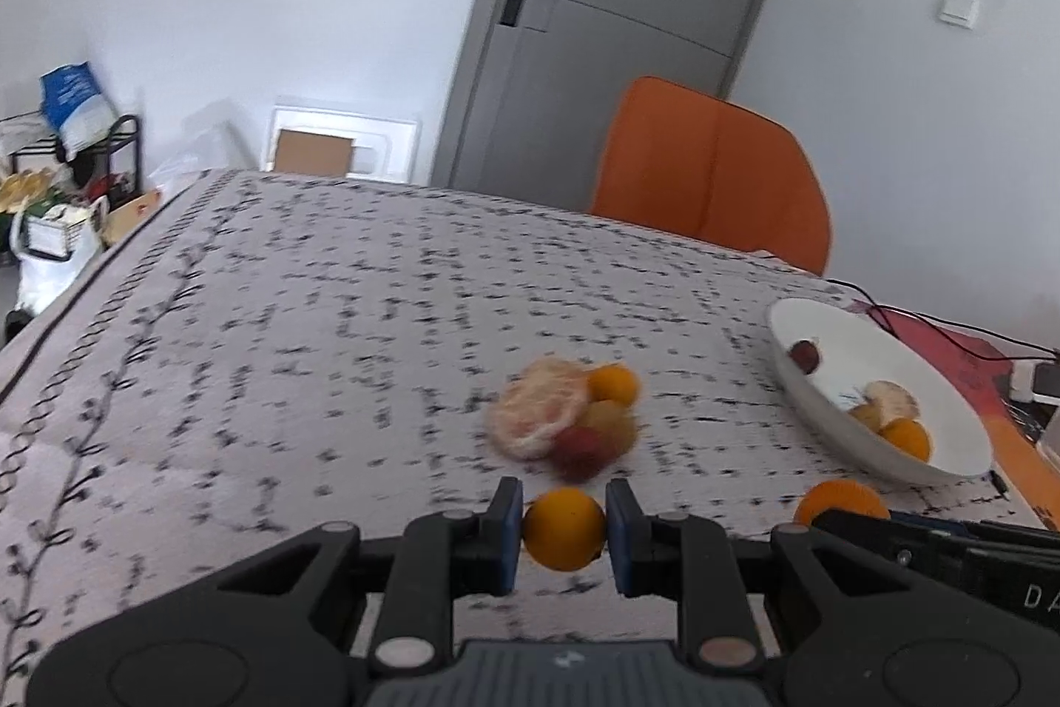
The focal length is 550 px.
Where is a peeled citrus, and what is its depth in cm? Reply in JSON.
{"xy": [562, 523], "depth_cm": 12.7}
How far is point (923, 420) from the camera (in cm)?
37.4
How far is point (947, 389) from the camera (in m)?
0.381
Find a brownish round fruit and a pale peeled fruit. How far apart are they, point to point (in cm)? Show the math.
Brownish round fruit: at (611, 420), depth ≈ 24.6 cm
Pale peeled fruit: at (545, 399), depth ≈ 25.0 cm
Gap across the image ≈ 3.1 cm
Depth gap = 25.0 − 24.6 = 0.4 cm
Distance = √(gap across the image² + depth gap²) = √(3.1² + 0.4²) = 3.1 cm
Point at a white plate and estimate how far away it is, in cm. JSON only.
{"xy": [858, 352], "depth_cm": 41.7}
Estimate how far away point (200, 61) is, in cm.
119.8
